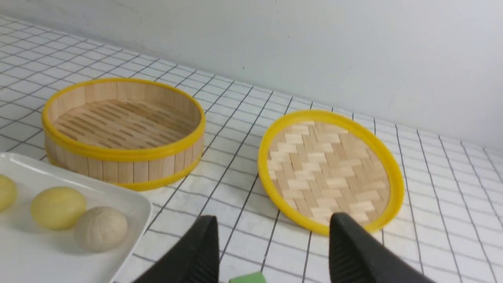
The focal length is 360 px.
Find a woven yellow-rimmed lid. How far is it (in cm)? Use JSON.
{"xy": [329, 169], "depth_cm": 55.1}
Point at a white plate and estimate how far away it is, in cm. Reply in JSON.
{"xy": [42, 256], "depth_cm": 37.0}
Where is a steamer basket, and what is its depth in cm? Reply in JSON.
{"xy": [123, 124], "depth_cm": 56.3}
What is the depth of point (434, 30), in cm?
68.6
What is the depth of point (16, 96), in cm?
63.0
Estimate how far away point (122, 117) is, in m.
0.581
